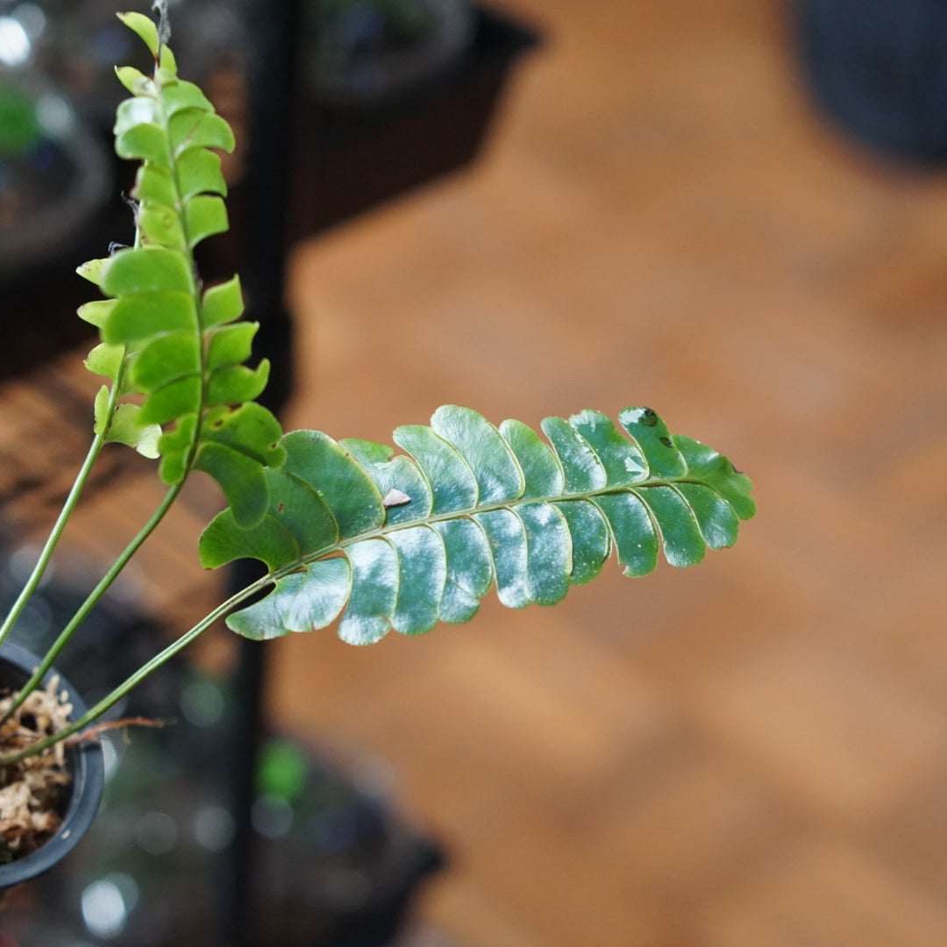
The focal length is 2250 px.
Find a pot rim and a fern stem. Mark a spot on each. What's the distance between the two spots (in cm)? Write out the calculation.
Pot rim: at (74, 758), depth ≈ 43.1 cm
Fern stem: at (138, 675), depth ≈ 37.7 cm
Offset across the image ≈ 2.5 cm
Depth offset = 43.1 - 37.7 = 5.4 cm
Straight-line distance = sqrt(offset across the image^2 + depth offset^2) = sqrt(2.5^2 + 5.4^2) = 6.0 cm
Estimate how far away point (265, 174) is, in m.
0.539
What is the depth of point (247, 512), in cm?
36.6
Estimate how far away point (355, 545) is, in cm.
37.6
